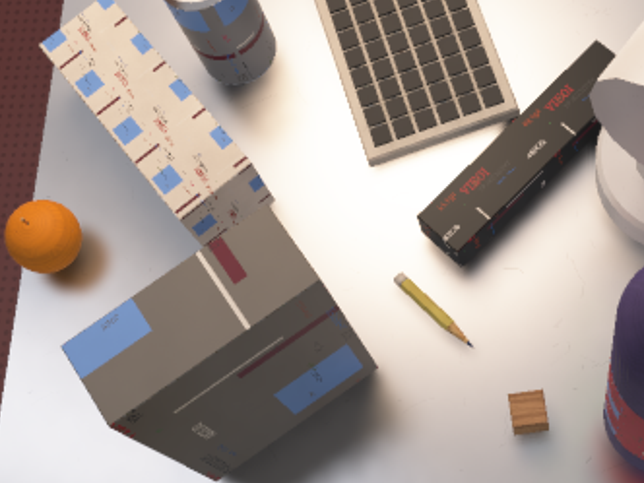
Q1. Which lies at a shorter distance from the camera: the box near 222,352 or point 204,233?
A1. The box near 222,352.

Q2. Depth check: which is nearer the camera, the can near 216,8 or point 629,322?
A2. Point 629,322 sits closer.

Q3. The can near 216,8 from the box near 222,352, distance?
A3. About 0.316 m, straight-line.

Q4. What depth does the camera see point 400,39 at?
A4. I'd estimate 0.934 m.

